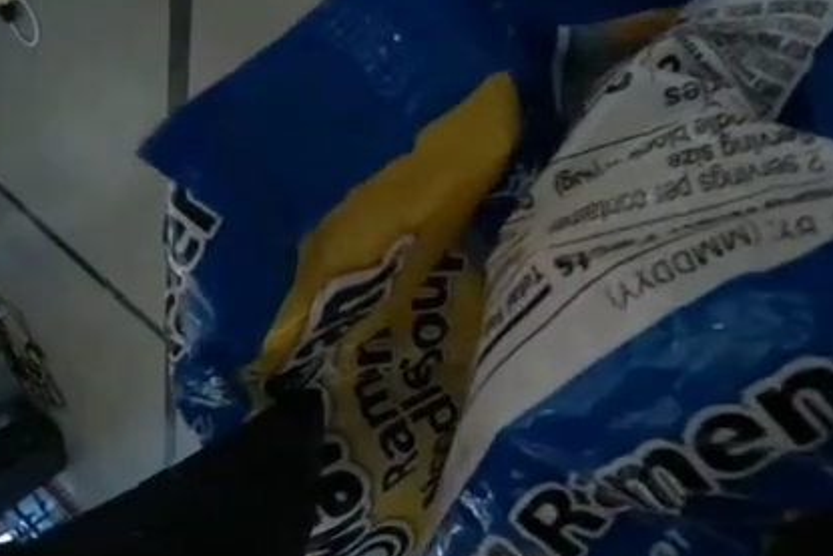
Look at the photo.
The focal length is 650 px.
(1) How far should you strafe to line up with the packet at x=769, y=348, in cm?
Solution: right by 1.9 cm
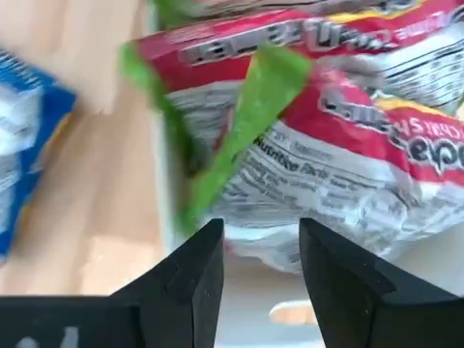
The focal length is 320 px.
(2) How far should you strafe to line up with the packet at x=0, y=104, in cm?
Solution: left by 13.2 cm
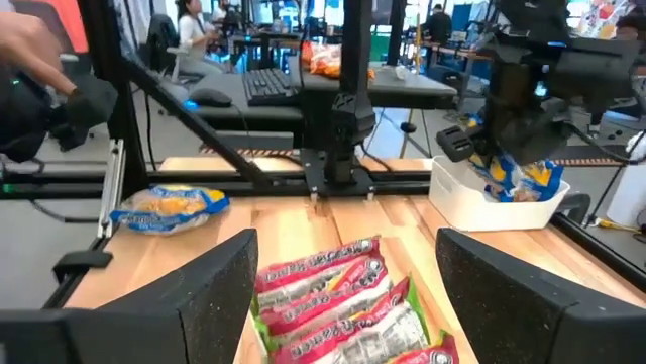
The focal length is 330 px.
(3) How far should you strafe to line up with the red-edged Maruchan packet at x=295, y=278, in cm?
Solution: left by 3.1 cm
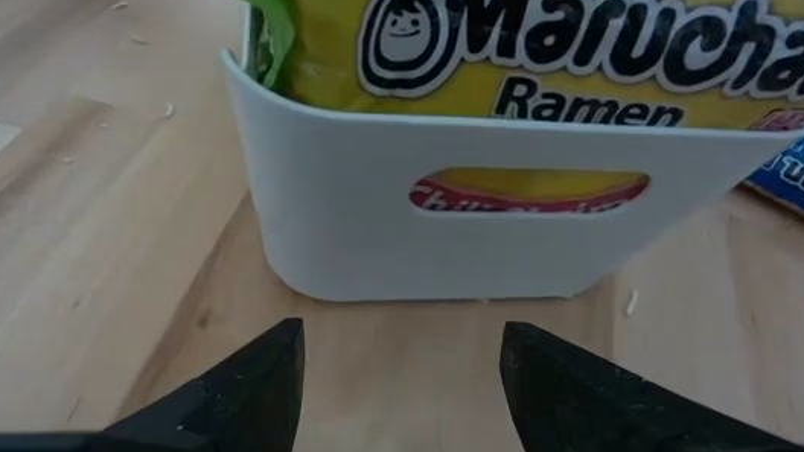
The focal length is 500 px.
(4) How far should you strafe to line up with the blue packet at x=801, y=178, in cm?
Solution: right by 17.0 cm
